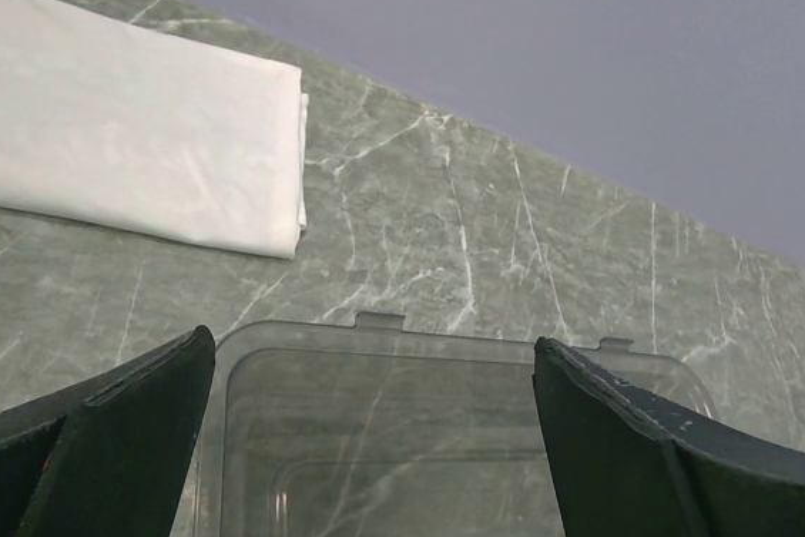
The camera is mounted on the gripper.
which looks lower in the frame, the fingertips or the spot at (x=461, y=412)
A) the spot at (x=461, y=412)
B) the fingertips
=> A) the spot at (x=461, y=412)
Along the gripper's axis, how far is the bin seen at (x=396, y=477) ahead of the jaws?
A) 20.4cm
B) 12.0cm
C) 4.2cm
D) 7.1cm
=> D) 7.1cm
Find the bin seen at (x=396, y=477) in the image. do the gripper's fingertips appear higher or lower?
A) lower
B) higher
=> B) higher
